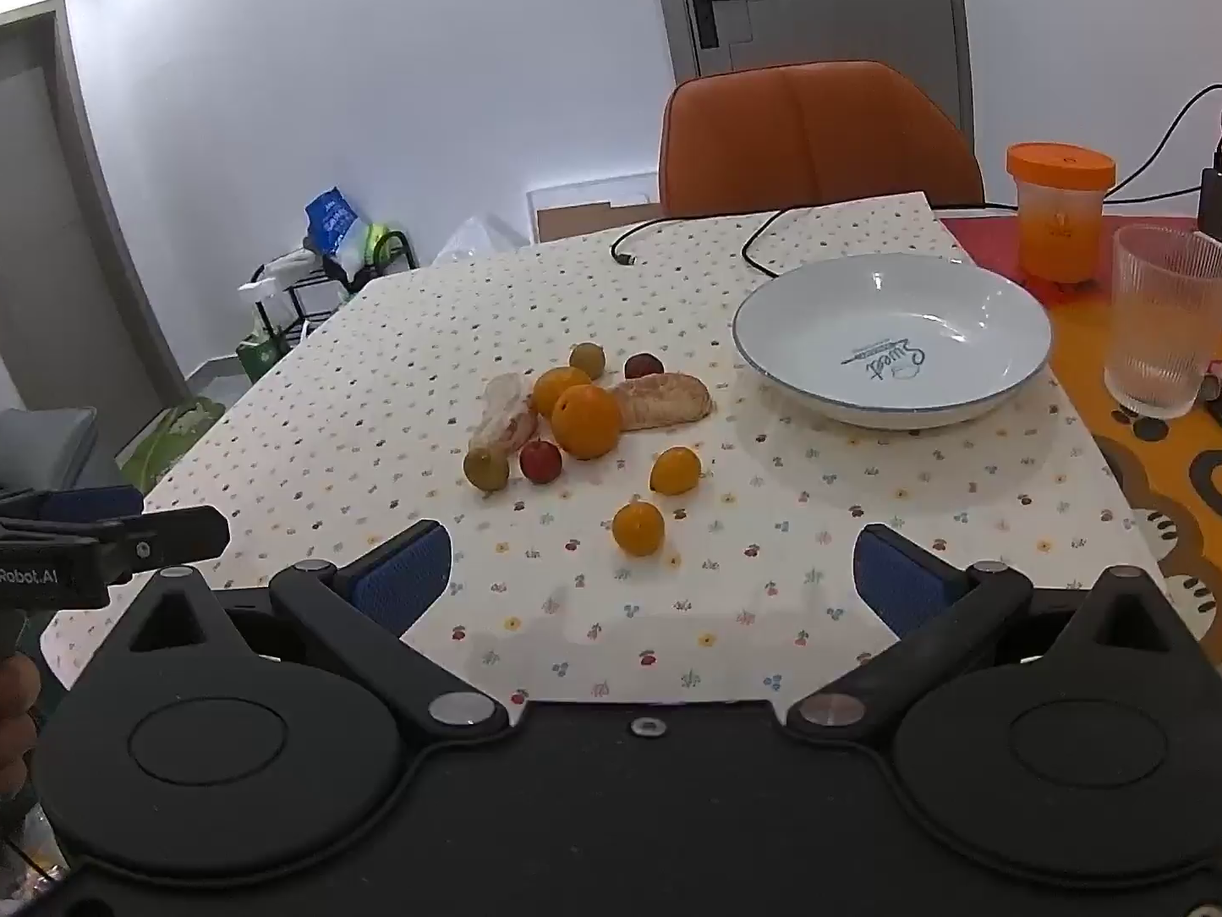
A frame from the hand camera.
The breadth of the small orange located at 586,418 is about 3.9 cm.
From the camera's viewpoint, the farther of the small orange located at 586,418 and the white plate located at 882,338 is the white plate.
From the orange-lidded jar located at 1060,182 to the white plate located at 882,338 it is 20.7 cm.
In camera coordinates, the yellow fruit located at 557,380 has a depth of 38.6 cm.
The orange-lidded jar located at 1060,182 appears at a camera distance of 40.1 cm.
